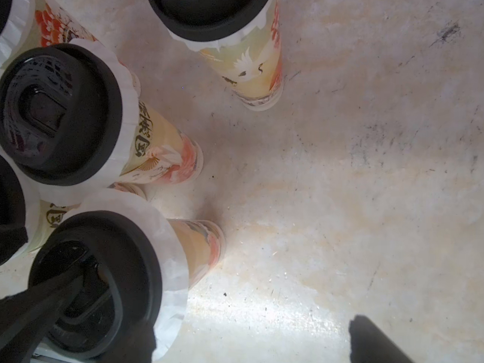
fingertips → the black lid at column 57, row 97 (mm): 174
